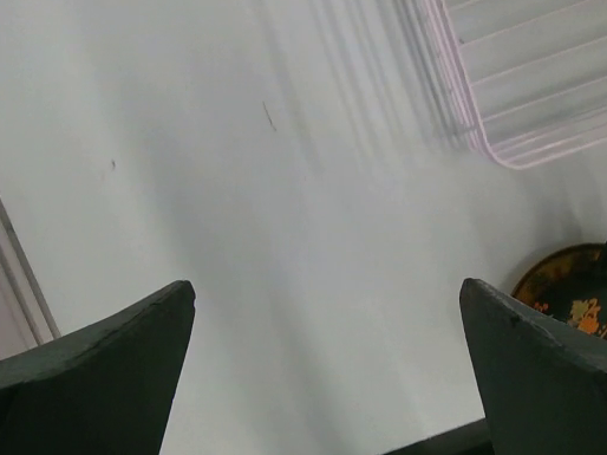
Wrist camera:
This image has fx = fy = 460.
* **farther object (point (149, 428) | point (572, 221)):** Point (572, 221).
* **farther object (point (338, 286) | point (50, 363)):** Point (338, 286).
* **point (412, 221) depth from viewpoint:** 39 centimeters.
